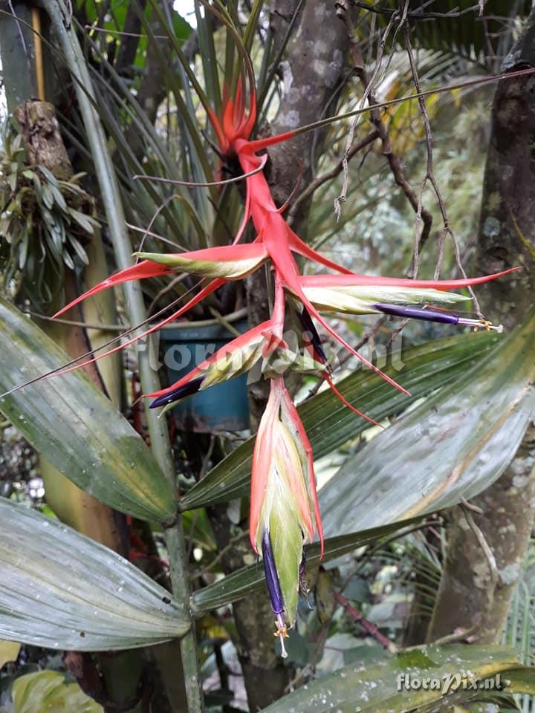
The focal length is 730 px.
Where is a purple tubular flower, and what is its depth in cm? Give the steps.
Pixel: (275, 591)
Endpoints: (264, 529), (285, 656)
Size in the image = sqrt((285 - 264)^2 + (656 - 529)^2) = 129 px
Actual size ≈ 6.1 cm
Distance from the camera = focal length * actual size / size in the image = 730 * 6.1 / 129 = 34.5 cm
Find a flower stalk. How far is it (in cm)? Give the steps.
Pixel: (267, 346)
Endpoints: (250, 88), (281, 645)
Size in the image = sqrt((281 - 250)^2 + (645 - 88)^2) = 558 px
Actual size ≈ 28.1 cm
Distance from the camera = focal length * actual size / size in the image = 730 * 28.1 / 558 = 36.8 cm
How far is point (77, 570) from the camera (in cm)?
45.1
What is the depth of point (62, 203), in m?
0.55
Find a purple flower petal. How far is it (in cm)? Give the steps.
Pixel: (418, 313)
Endpoints: (371, 305), (458, 319)
Size in the image = sqrt((458 - 371)^2 + (319 - 305)^2) = 88 px
Actual size ≈ 4.4 cm
Distance from the camera = focal length * actual size / size in the image = 730 * 4.4 / 88 = 36.5 cm
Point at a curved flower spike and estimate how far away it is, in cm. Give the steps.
Pixel: (283, 495)
Endpoints: (279, 379), (283, 630)
Size in the image = sqrt((283 - 279)^2 + (630 - 379)^2) = 251 px
Actual size ≈ 12.2 cm
Distance from the camera = focal length * actual size / size in the image = 730 * 12.2 / 251 = 35.5 cm
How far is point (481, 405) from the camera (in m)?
0.47
